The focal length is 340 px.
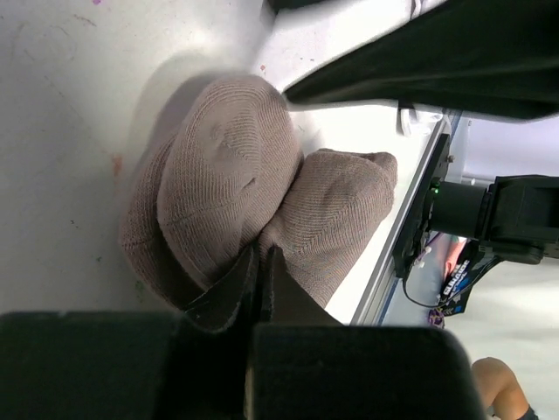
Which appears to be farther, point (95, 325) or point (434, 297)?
point (434, 297)

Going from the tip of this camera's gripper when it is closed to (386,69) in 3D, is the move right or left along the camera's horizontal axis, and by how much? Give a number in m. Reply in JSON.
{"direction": "right", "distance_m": 0.033}

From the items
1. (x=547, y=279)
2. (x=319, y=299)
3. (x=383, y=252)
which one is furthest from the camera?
(x=547, y=279)

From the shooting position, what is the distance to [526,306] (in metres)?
0.965

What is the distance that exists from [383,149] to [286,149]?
163mm

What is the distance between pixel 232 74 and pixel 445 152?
1.335 feet

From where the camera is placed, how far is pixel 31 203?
0.080 metres

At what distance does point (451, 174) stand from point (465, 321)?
2.136 ft

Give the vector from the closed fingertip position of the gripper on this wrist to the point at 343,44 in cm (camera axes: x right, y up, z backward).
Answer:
(4.2, 11.0, -3.8)

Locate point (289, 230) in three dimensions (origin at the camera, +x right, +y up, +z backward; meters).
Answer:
(0.005, -0.008, -0.145)

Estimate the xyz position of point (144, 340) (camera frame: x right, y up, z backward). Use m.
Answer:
(-0.013, -0.012, -0.033)

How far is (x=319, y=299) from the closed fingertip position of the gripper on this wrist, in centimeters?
3.2

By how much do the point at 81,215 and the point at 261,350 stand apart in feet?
0.256

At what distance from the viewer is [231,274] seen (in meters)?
0.108

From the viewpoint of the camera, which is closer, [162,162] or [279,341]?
[279,341]

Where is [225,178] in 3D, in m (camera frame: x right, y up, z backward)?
(-0.016, 0.011, -0.106)

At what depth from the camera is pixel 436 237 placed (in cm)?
59.1

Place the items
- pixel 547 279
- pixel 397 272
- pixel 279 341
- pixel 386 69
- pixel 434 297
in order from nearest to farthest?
pixel 279 341 → pixel 386 69 → pixel 397 272 → pixel 434 297 → pixel 547 279

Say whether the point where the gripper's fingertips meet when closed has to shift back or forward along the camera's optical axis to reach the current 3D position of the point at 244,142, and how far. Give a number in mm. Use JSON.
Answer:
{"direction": "back", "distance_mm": 37}

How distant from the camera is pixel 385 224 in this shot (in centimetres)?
32.9

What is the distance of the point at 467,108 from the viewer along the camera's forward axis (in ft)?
0.351

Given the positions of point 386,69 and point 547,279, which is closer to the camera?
point 386,69

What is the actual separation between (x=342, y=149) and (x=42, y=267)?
0.564 feet

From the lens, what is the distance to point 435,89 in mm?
101

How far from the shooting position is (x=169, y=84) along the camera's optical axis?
104 millimetres

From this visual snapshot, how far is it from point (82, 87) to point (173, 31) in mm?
33

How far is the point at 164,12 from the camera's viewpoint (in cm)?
9.8
